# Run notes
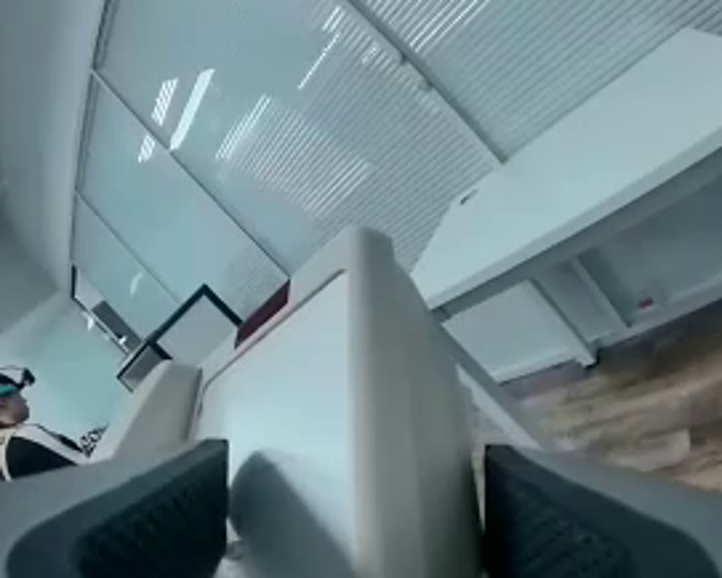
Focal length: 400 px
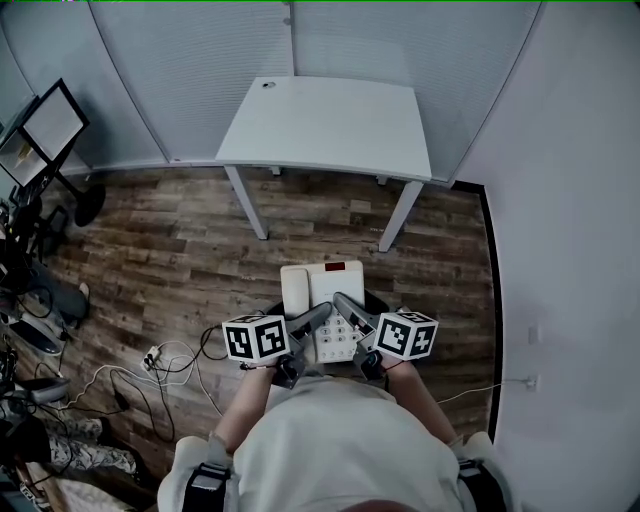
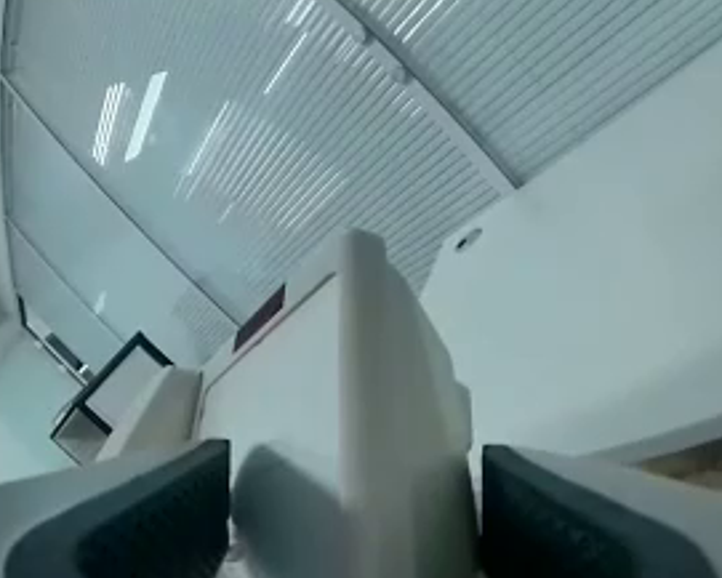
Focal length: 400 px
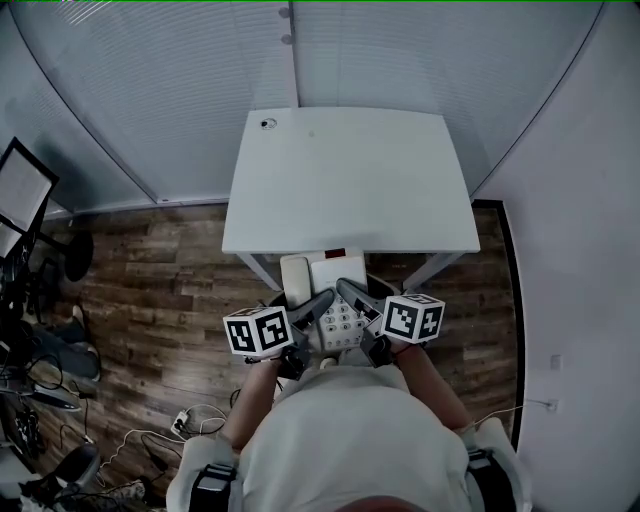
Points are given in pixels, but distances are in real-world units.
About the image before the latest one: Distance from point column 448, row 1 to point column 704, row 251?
~60 centimeters
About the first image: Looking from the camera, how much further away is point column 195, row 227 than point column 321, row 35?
~87 centimeters
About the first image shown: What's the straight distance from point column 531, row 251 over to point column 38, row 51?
~276 centimeters
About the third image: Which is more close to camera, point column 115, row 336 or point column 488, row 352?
point column 488, row 352
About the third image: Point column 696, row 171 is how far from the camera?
~37 centimeters
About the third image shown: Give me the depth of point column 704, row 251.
~30 centimeters
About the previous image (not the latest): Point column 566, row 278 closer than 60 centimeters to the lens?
yes
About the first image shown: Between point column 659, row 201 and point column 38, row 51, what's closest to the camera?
point column 659, row 201
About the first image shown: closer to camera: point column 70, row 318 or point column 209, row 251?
point column 209, row 251
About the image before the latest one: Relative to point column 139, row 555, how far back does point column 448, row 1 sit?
~54 centimeters
